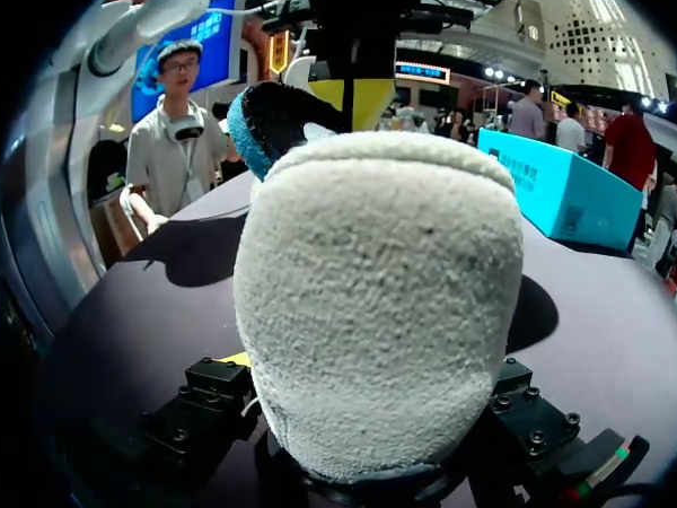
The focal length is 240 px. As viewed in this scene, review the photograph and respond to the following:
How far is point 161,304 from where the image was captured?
0.173 m

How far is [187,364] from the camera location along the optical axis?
0.409 ft

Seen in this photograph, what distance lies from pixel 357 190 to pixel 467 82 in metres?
6.694

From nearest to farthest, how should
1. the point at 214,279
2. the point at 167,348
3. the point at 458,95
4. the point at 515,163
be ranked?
the point at 167,348, the point at 214,279, the point at 515,163, the point at 458,95

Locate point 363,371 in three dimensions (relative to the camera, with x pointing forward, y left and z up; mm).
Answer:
(44, -5, -24)

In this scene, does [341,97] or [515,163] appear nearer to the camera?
[341,97]

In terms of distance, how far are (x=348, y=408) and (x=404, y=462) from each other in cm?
2.5

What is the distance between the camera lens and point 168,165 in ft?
2.423

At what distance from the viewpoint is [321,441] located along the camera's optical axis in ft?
0.155

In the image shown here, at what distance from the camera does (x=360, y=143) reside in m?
0.044

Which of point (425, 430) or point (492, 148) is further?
point (492, 148)

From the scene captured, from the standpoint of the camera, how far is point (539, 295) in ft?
0.536

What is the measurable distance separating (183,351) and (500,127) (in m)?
5.094

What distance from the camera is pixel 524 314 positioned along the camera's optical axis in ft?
0.485

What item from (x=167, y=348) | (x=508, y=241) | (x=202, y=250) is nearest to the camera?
(x=508, y=241)

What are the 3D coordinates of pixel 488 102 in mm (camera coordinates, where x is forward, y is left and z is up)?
(4090, -3537, 3806)

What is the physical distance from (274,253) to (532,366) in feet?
0.563

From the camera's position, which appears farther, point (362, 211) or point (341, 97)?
point (341, 97)

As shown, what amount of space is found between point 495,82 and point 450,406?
682.5 cm

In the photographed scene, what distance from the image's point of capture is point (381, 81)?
0.310 ft

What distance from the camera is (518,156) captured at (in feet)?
1.069

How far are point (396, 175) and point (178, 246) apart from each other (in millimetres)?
314

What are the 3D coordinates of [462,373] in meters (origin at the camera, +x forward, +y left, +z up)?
(0.043, -0.027, -0.027)
